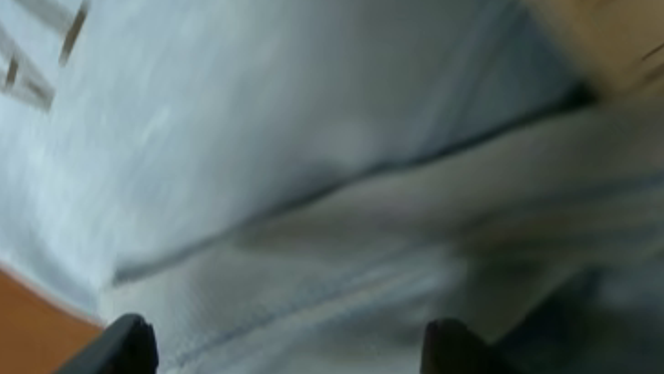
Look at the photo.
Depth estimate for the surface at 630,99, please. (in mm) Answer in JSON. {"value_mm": 90}
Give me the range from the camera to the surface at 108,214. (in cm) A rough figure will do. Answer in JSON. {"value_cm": 12}
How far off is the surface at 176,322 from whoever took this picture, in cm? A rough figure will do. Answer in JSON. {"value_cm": 12}
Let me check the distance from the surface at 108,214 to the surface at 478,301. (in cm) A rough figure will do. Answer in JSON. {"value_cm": 7}
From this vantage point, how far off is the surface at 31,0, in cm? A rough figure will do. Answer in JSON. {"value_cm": 10}
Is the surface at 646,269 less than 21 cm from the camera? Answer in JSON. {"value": true}
